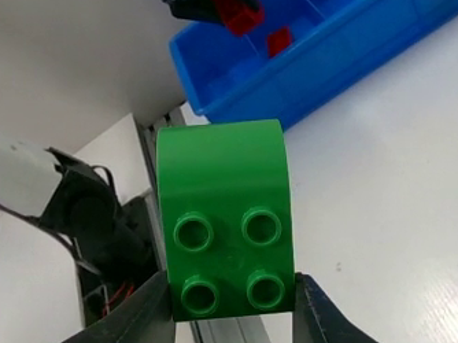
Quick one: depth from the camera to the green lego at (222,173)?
I'd say 5.1 inches.
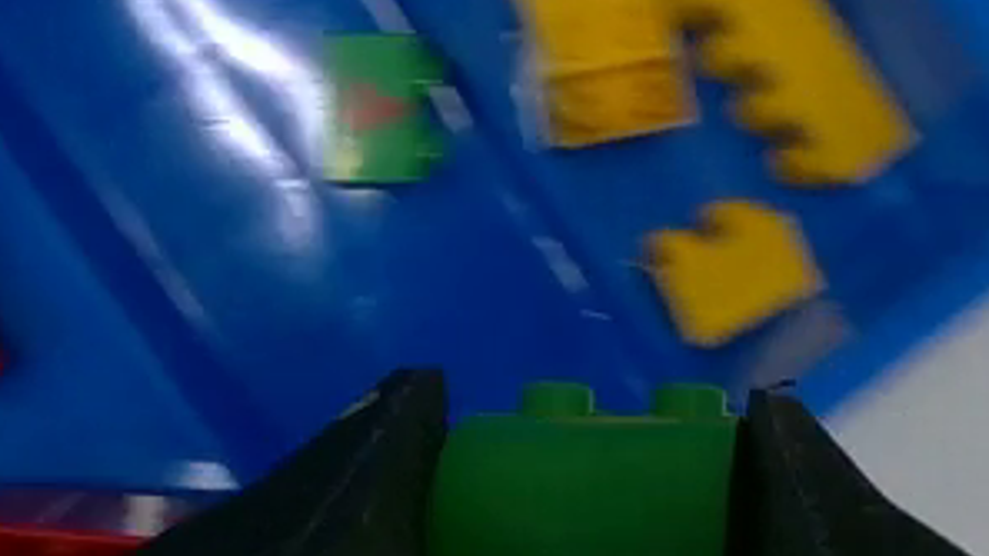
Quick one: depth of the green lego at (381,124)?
I'd say 10.9 inches.
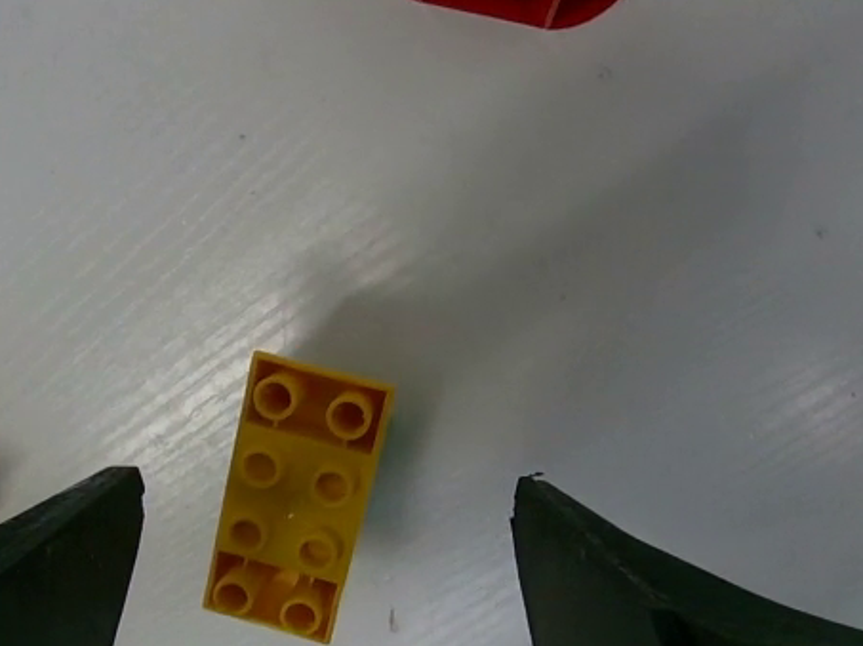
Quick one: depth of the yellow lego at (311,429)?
I'd say 6.3 inches.
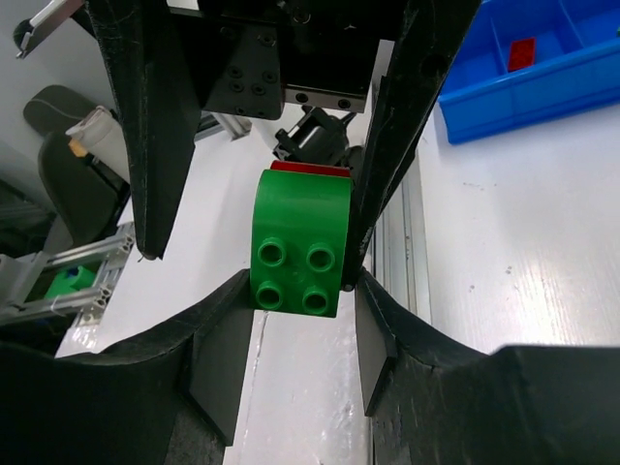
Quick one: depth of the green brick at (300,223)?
I'd say 5.0 inches.
